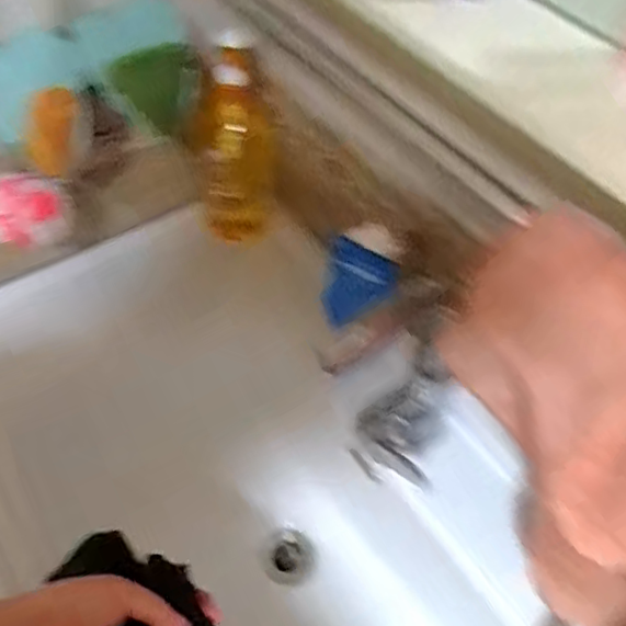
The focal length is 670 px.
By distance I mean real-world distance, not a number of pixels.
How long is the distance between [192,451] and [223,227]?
0.935 ft

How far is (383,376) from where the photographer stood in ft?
2.325

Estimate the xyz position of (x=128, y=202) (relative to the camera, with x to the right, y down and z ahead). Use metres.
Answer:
(-0.222, -0.133, 0.797)

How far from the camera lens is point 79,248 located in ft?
2.627

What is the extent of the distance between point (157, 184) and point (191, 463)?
32.5 cm

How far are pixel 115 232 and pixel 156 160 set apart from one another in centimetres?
12.0

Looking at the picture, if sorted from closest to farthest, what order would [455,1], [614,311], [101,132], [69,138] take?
1. [614,311]
2. [455,1]
3. [69,138]
4. [101,132]

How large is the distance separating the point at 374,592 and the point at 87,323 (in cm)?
46.3

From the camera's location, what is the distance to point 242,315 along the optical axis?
2.650ft

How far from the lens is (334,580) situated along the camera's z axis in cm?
76.3

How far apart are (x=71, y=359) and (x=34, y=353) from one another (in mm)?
43

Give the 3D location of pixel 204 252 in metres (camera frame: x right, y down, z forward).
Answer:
(-0.137, -0.076, 0.837)

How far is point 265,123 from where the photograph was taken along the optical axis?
74.3cm

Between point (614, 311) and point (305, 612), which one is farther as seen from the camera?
point (305, 612)

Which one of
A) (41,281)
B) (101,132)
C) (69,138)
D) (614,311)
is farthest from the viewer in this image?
(41,281)

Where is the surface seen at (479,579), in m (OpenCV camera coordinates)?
(0.182, 0.293, 0.747)

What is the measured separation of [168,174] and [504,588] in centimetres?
59.6

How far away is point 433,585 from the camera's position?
0.758 meters

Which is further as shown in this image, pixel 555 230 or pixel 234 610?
pixel 234 610

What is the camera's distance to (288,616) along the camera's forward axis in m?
0.755

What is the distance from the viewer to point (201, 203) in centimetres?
81.9

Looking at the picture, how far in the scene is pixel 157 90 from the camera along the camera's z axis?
0.659 metres

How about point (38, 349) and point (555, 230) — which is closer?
point (555, 230)
